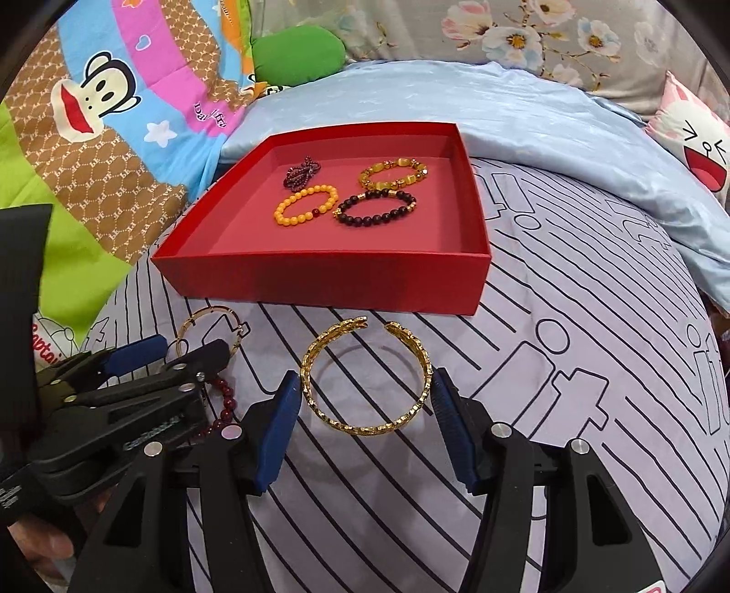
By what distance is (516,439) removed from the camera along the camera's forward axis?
0.068 m

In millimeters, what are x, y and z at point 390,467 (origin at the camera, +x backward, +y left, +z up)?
(-123, -12, -79)

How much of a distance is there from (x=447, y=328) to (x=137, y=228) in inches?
16.71

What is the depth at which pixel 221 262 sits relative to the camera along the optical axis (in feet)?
0.538

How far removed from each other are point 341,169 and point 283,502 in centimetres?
32.6

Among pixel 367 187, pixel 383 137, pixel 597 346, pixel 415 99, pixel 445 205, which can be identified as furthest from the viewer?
pixel 415 99

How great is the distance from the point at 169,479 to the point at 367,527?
96mm

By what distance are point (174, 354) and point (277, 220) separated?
15.4 cm

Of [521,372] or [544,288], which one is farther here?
[544,288]

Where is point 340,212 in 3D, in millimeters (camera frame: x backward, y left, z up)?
(-241, 23, 84)

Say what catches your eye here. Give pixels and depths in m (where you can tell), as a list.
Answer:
- textured gold cuff (365, 377): 0.154 m
- quilt (91, 137)

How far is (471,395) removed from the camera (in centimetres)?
13.9

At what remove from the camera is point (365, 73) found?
26.04 inches

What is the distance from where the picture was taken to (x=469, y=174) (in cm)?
19.1

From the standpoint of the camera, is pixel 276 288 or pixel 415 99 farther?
pixel 415 99

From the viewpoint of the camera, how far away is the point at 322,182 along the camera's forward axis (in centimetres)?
29.4

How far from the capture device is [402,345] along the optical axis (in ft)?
0.533

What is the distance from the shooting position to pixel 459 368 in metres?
0.149
